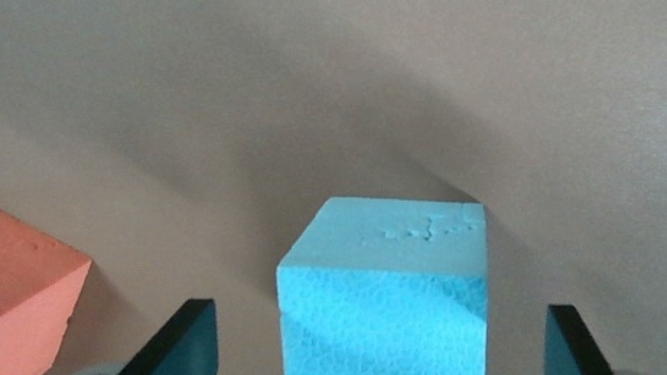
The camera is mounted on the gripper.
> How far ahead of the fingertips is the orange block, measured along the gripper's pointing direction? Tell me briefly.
The orange block: 0.041 m.
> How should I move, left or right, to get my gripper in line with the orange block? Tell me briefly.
Looks like left.
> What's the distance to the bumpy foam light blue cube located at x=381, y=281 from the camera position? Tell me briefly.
Depth: 0.152 m.
